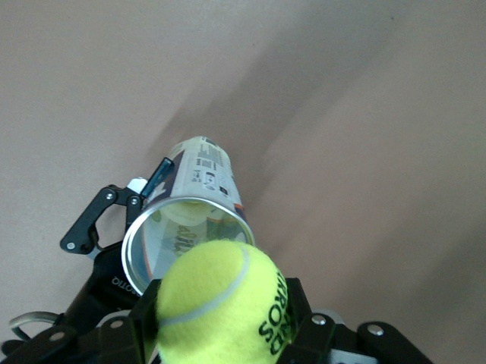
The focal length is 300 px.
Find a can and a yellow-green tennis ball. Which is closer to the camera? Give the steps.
Can: pixel (193, 208), depth: about 17.5 cm
Yellow-green tennis ball: pixel (222, 297), depth: about 12.8 cm
Depths: 12.8 < 17.5
Closer: yellow-green tennis ball
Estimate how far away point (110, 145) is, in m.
0.34
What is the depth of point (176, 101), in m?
0.34
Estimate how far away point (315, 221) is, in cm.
41.7
